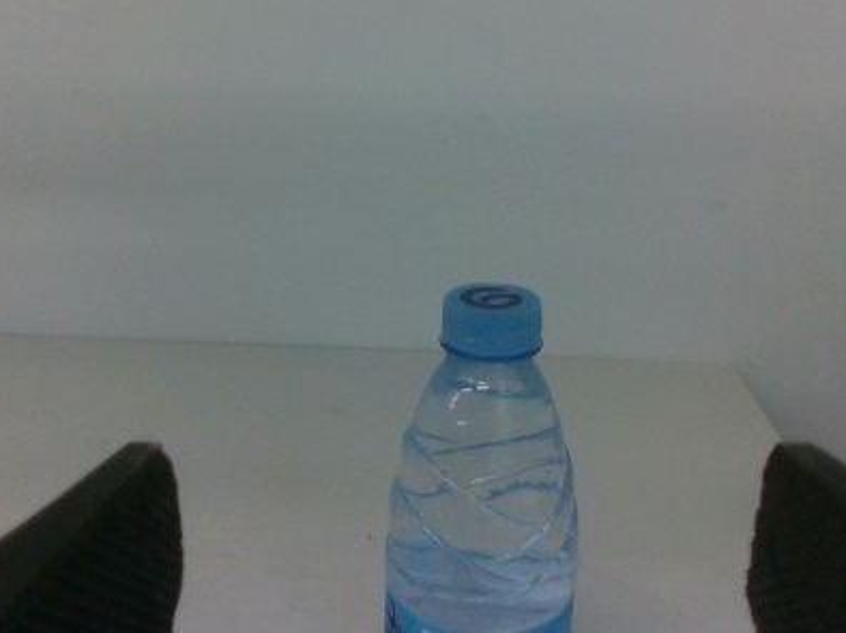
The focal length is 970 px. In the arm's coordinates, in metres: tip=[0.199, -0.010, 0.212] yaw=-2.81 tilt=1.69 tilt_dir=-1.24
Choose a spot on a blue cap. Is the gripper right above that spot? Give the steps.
Blue cap: pixel (492, 312)
Spot straight below the gripper: below the image
Error right in the image ≈ 0.016 m
Error up in the image ≈ 0.178 m
Image right, in the arm's axes = (cos(yaw), sin(yaw)) = (cos(-2.81), sin(-2.81)) = (-0.946, -0.326)
Image up, in the arm's axes = (-sin(yaw), cos(yaw)) = (0.326, -0.946)
Move = error right · image right + error up · image up = 0.016 · (-0.946, -0.326) + 0.178 · (0.326, -0.946) = (0.043, -0.174) m
Goal = tip + move = (0.199, -0.010) + (0.043, -0.174) = (0.242, -0.184) m
Length of the move = √(0.043² + (-0.174)²) = 0.179 m
Lined up (within 0.02 m)? 0.179 ≥ 0.02, so no
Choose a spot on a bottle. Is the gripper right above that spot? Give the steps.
Bottle: pixel (482, 496)
Spot straight below the gripper: below the image
Error right in the image ≈ 0.012 m
Error up in the image ≈ 0.164 m
Image right, in the arm's axes = (cos(yaw), sin(yaw)) = (cos(-2.81), sin(-2.81)) = (-0.946, -0.326)
Image up, in the arm's axes = (-sin(yaw), cos(yaw)) = (0.326, -0.946)
Move = error right · image right + error up · image up = 0.012 · (-0.946, -0.326) + 0.164 · (0.326, -0.946) = (0.042, -0.159) m
Goal = tip + move = (0.199, -0.010) + (0.042, -0.159) = (0.241, -0.169) m
Length of the move = √(0.042² + (-0.159)²) = 0.164 m
Lined up (within 0.02 m)? 0.164 ≥ 0.02, so no
